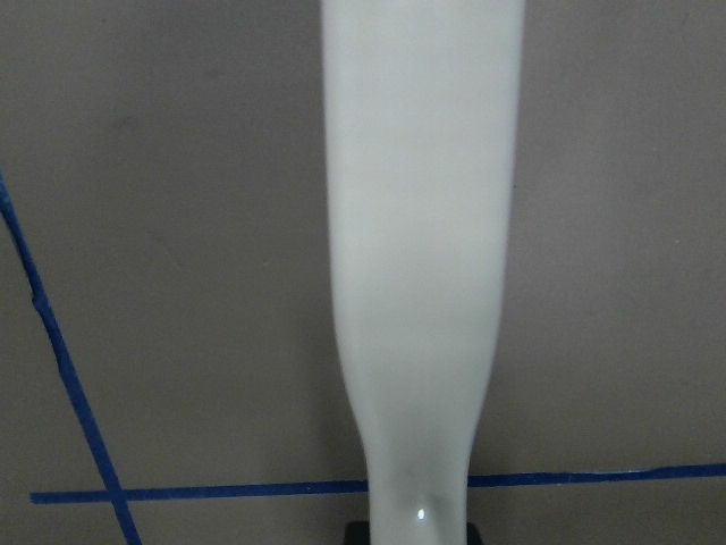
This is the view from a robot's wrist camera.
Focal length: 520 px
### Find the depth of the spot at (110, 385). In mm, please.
About 299 mm.

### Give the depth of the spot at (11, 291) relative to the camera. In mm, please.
About 275 mm.

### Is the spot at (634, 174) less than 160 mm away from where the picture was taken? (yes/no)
No.

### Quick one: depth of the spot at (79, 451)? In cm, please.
About 32.1 cm.

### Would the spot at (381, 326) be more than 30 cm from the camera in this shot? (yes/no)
No.

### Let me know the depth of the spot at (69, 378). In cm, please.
About 29.8 cm.

